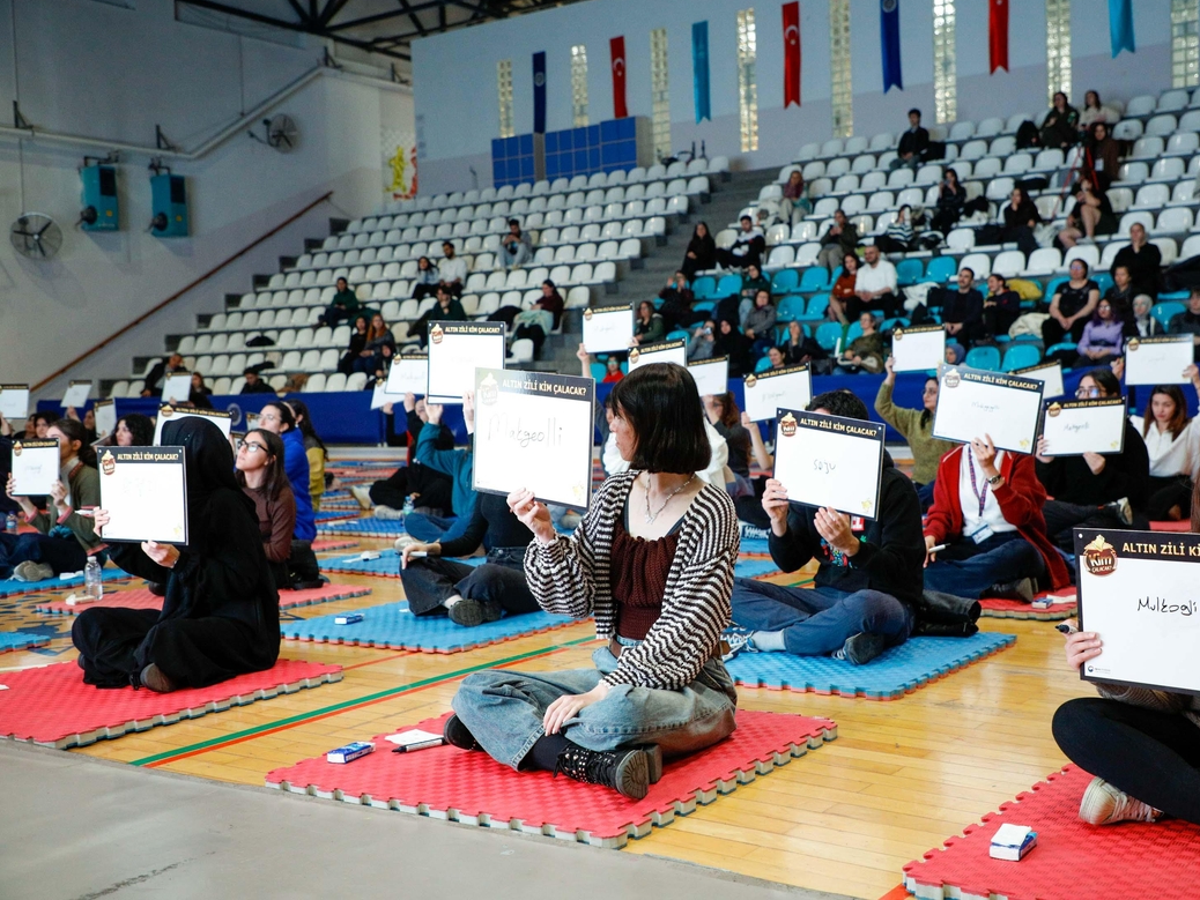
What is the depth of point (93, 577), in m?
6.953
